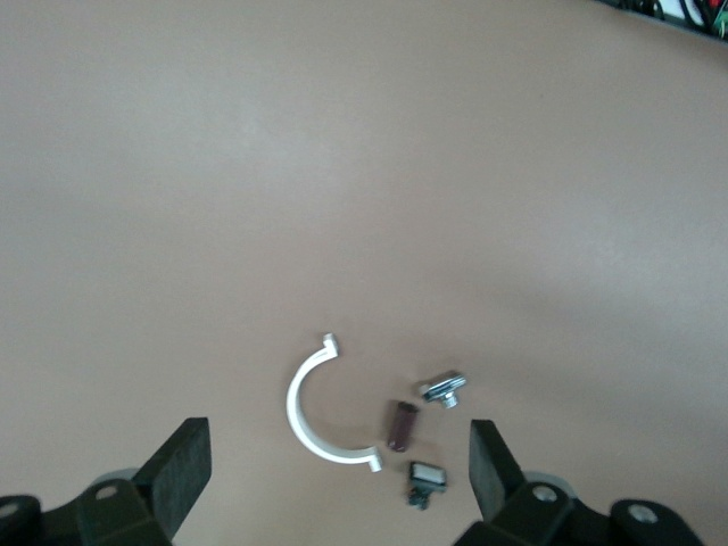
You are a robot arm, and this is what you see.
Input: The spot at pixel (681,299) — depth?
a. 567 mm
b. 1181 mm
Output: a
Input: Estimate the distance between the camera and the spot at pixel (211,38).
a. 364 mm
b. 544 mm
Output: b
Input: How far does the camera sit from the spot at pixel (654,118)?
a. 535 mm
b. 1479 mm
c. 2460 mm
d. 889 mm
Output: a
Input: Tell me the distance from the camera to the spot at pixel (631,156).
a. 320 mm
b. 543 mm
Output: b
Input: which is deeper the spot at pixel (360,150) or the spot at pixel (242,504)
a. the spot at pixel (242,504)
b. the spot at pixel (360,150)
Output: a
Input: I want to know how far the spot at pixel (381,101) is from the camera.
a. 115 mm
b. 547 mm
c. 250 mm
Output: b
